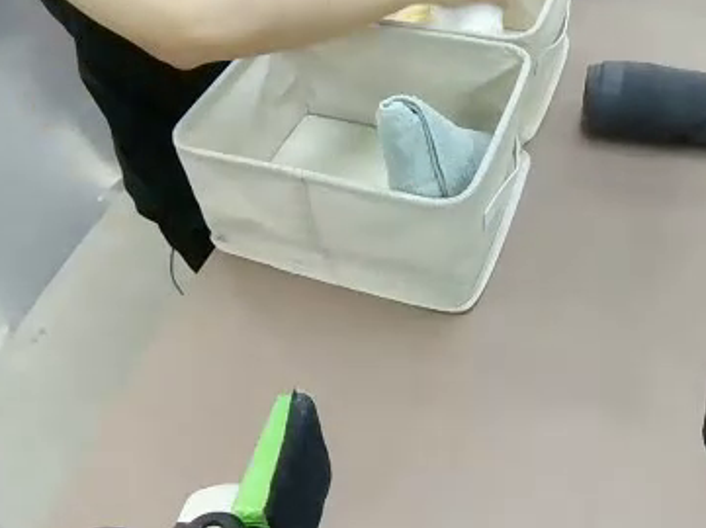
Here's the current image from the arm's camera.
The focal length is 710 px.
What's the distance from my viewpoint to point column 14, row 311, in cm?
Its depth is about 171.2 cm.
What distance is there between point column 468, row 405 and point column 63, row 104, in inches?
About 83.4 in.
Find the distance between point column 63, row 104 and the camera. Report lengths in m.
Estimated at 2.270 m.
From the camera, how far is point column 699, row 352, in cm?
Around 60.4 cm.
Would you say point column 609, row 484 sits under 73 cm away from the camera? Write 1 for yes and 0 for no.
1
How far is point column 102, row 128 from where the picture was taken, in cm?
About 217.9 cm from the camera.
